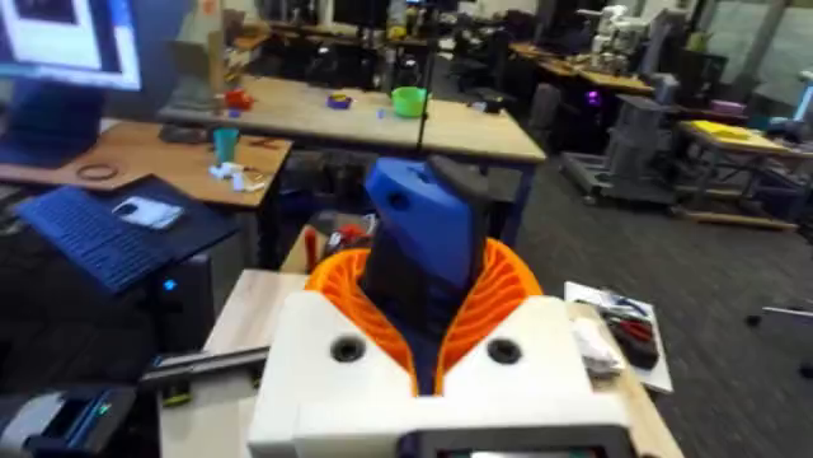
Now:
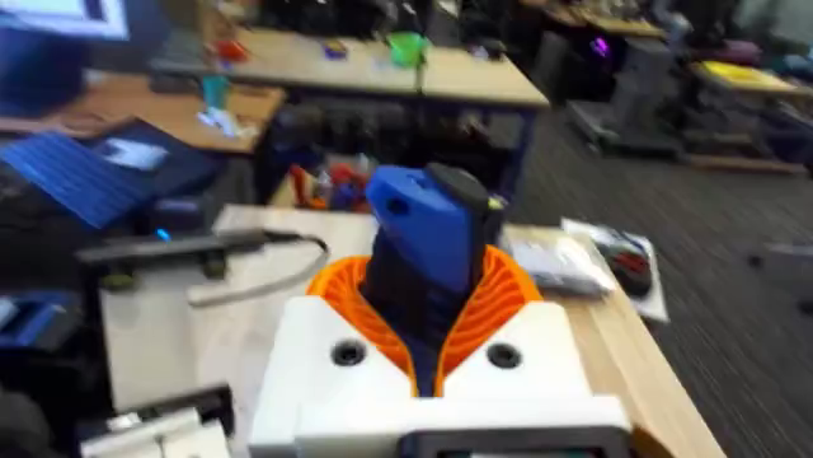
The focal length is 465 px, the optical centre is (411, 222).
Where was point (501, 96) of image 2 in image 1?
[499, 148]
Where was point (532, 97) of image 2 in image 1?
[530, 150]
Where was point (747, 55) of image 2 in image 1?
[735, 115]
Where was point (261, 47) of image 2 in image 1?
[268, 97]
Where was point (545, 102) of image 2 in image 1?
[542, 154]
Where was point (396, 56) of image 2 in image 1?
[398, 107]
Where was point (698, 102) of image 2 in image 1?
[688, 157]
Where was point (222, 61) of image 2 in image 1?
[231, 111]
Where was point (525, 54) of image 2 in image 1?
[520, 104]
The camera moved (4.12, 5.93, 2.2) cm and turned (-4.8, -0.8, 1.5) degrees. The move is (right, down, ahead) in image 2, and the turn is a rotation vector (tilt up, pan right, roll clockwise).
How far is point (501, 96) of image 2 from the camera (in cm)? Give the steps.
In image 1: (499, 148)
Lens distortion: small
Corrected for the turn = (499, 148) rotated by (4.8, 0.8, -1.5) degrees = (505, 105)
Disparity in y = 105 - 96 = 9 px, too small to triangulate
Estimated depth ≈ 231.3 cm
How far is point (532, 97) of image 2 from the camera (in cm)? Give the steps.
In image 1: (530, 150)
Lens distortion: small
Corrected for the turn = (530, 150) rotated by (4.8, 0.8, -1.5) degrees = (537, 106)
Disparity in y = 106 - 97 = 9 px, too small to triangulate
Estimated depth ≈ 235.4 cm
